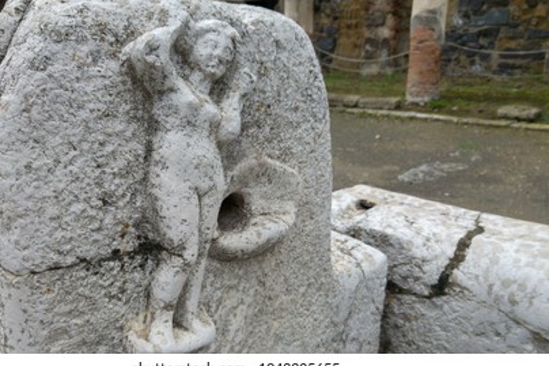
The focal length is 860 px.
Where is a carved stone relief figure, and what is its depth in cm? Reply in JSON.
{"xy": [185, 169], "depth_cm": 105.8}
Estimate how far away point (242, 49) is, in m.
1.136
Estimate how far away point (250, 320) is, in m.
1.242
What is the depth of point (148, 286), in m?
1.090
